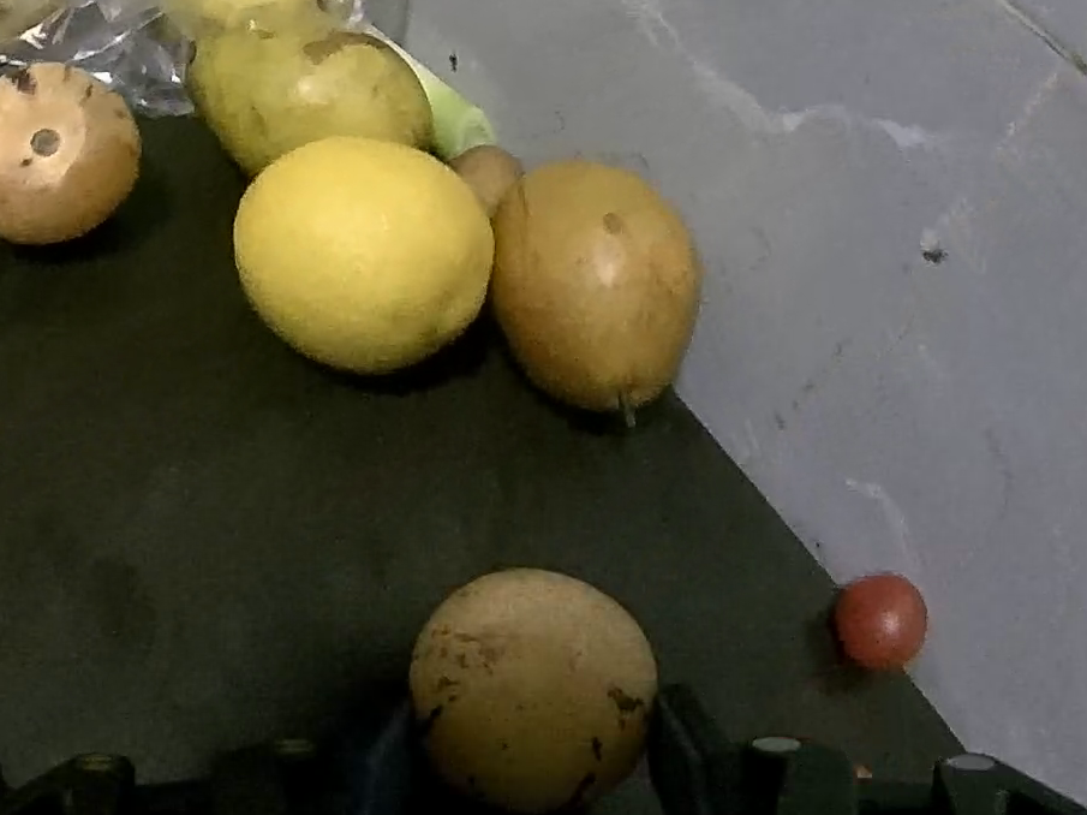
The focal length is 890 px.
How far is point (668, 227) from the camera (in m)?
0.20
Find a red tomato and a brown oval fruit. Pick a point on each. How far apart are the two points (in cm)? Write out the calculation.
Red tomato: pixel (882, 619), depth ≈ 20.7 cm
Brown oval fruit: pixel (596, 283), depth ≈ 19.9 cm
Difference across the image ≈ 10.7 cm
Depth difference = 20.7 − 19.9 = 0.8 cm
Straight-line distance = √(difference across the image² + depth difference²) = √(10.7² + 0.8²) = 10.7 cm
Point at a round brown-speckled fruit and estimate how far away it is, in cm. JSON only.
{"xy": [533, 689], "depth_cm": 14.1}
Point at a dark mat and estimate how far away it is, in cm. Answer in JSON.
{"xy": [107, 527], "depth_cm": 17.9}
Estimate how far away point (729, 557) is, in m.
0.23
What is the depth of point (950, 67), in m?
0.15
